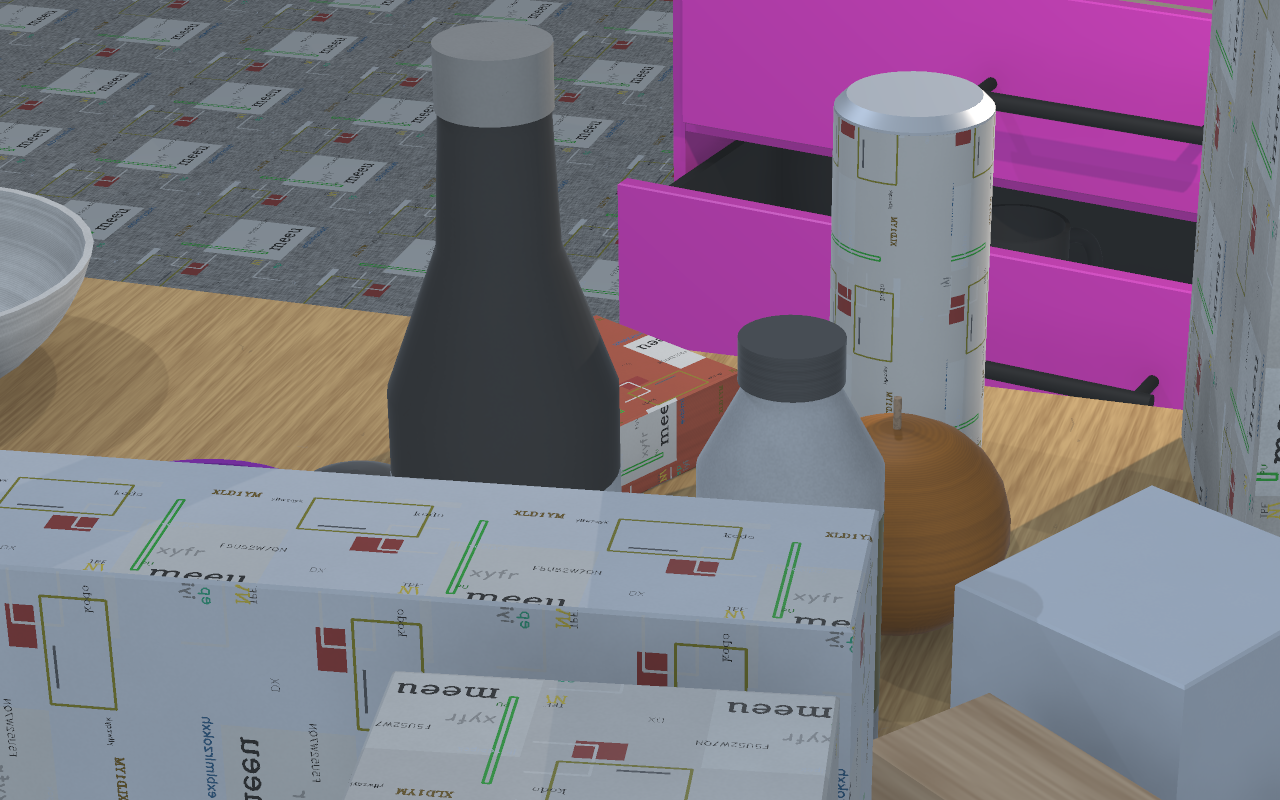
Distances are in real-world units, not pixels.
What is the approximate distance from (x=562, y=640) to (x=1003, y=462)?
1.407 ft

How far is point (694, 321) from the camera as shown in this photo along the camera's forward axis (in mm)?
1932

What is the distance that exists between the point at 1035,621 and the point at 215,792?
0.244 meters

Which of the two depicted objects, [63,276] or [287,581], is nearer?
[287,581]

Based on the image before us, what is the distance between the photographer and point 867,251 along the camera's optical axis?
0.993 metres

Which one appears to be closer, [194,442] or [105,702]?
[105,702]

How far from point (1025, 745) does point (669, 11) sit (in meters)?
3.245

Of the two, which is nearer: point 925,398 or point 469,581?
point 469,581

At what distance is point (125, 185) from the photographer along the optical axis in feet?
11.221

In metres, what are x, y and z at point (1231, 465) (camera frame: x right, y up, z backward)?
(0.184, -0.020, -0.942)

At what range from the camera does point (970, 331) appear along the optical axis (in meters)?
1.008

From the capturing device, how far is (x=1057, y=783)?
77.0cm

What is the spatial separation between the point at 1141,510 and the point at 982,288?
6.30 inches

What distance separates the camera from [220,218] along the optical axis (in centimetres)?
332.6

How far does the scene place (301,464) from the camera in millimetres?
1051

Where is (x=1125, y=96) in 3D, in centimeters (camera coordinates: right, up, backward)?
(29.3, 18.3, -182.3)

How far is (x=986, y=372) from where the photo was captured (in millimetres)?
1799
